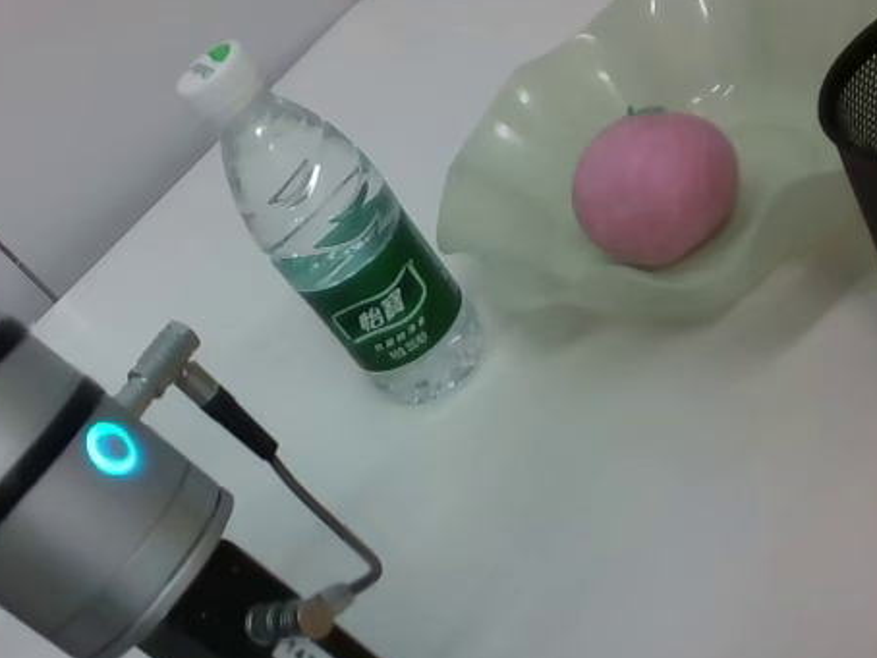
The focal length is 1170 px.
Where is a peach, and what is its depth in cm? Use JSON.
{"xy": [653, 186], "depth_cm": 47.0}
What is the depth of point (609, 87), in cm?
57.1
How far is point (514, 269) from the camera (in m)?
0.493
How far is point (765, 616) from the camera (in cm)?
37.4
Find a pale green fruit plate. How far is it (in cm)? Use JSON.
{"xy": [537, 224], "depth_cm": 54.6}
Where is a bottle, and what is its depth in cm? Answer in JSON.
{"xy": [344, 253], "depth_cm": 48.5}
